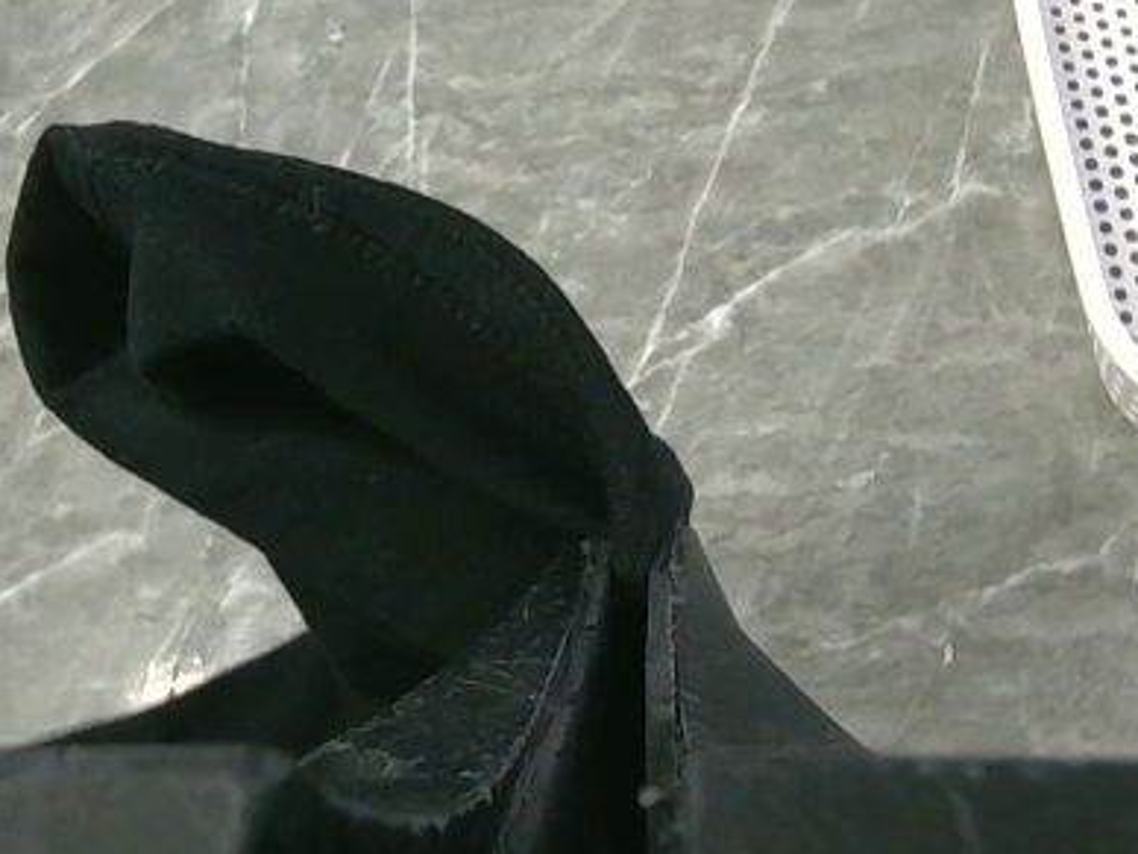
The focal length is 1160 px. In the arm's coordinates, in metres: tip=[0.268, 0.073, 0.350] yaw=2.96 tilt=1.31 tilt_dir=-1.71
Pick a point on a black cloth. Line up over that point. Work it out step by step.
Black cloth: at (297, 341)
Spot straight below the gripper: (635, 551)
Offset right in the picture ≈ -0.038 m
Offset up in the picture ≈ 0.021 m
Picture right, in the arm's axes = (cos(yaw), sin(yaw)) = (cos(2.96), sin(2.96)) = (-0.984, 0.181)
Picture up, in the arm's axes = (-sin(yaw), cos(yaw)) = (-0.181, -0.984)
Move = offset right × picture right + offset up × picture up = -0.038 × (-0.984, 0.181) + 0.021 × (-0.181, -0.984) = (0.034, -0.028) m
Goal = tip + move = (0.268, 0.073) + (0.034, -0.028) = (0.302, 0.045) m
Distance to move = √(0.034² + (-0.028)²) = 0.044 m
Already lined up (within 0.02 m)? 0.044 ≥ 0.02, so no
